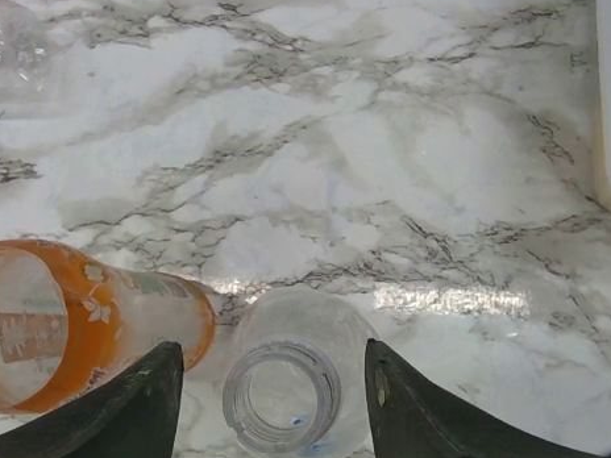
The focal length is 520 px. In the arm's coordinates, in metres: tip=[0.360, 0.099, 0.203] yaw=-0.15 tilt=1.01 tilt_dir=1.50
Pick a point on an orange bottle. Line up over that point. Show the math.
Orange bottle: at (28, 323)
Where the gripper would land: (272, 354)
Error right in the image ~ -0.074 m
Error up in the image ~ 0.010 m
Image right, in the arm's axes = (cos(yaw), sin(yaw)) = (cos(-0.15), sin(-0.15)) = (0.989, -0.149)
Image up, in the arm's axes = (-sin(yaw), cos(yaw)) = (0.149, 0.989)
Move = error right * image right + error up * image up = -0.074 * (0.989, -0.149) + 0.010 * (0.149, 0.989) = (-0.072, 0.021) m
Goal = tip + move = (0.360, 0.099) + (-0.072, 0.021) = (0.288, 0.120) m
Length of the move = sqrt((-0.072)**2 + 0.021**2) = 0.075 m
Lined up already (within 0.02 m)? 0.075 >= 0.02, so no
